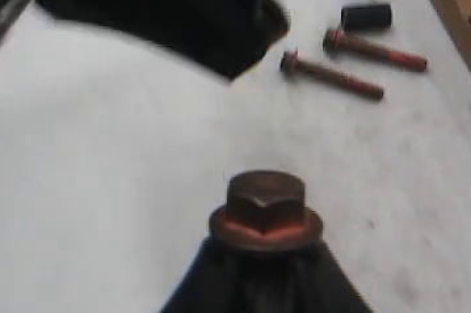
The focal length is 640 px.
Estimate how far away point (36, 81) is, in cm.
44.0
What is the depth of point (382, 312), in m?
0.389
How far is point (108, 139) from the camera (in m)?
0.427
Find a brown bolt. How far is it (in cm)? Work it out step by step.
Location: (337, 42)
Edges: (324, 38), (427, 62)
Apparent size = √((427 - 324)² + (62 - 38)²) = 106 px
True size ≈ 7.4 cm
Distance from the camera = focal length · true size / apparent size = 640 · 7.4 / 106 = 44.7 cm
